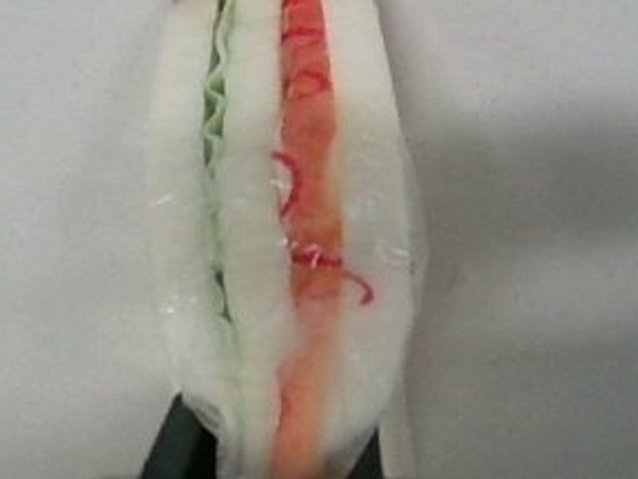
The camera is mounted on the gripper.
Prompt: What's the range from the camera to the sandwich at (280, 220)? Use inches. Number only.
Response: 6.0

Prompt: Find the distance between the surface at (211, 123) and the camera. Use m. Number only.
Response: 0.164

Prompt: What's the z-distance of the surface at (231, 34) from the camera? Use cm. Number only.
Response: 18.1

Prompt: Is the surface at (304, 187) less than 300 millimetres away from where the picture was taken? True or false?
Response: true

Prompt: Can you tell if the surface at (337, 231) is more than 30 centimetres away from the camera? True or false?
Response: false

